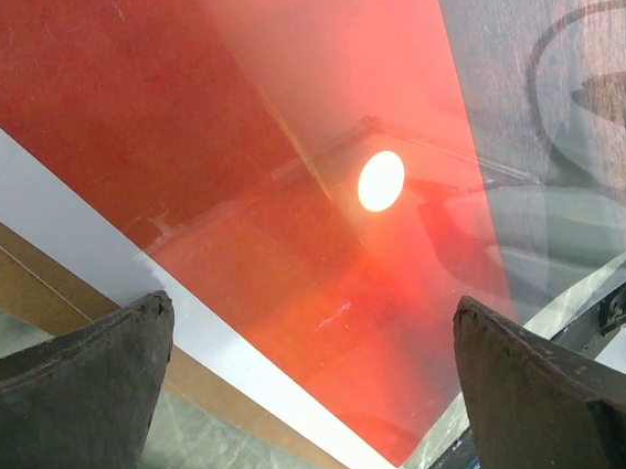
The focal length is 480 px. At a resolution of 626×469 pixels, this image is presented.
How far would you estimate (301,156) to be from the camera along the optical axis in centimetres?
16.0

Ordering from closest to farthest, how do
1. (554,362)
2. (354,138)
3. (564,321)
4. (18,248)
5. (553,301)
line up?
(554,362)
(18,248)
(354,138)
(553,301)
(564,321)

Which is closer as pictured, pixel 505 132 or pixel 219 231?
pixel 219 231

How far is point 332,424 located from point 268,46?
18.6 cm

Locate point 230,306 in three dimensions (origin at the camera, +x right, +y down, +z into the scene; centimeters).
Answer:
(-2.9, 2.5, 16.9)

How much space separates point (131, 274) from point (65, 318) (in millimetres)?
21

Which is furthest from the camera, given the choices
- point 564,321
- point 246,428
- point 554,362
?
point 564,321

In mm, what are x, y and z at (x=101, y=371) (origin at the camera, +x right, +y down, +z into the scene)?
(-46, 30, 104)

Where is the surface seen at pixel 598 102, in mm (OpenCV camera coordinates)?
(161, -75, 262)

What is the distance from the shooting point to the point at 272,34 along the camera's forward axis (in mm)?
136

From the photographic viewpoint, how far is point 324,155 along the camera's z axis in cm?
16.5

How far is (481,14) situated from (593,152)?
152mm

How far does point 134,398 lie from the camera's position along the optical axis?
121 mm

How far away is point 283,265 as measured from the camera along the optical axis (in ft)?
0.58

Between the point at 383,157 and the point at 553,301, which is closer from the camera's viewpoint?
the point at 383,157

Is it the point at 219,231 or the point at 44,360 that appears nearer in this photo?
the point at 44,360

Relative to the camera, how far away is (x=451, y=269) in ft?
0.81

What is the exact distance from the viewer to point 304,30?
14.1cm

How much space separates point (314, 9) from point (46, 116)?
0.255 ft

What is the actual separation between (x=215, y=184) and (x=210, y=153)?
0.033 feet

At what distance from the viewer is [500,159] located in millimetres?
230

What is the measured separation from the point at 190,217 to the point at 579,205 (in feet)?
0.87

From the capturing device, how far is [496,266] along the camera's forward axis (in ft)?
0.90
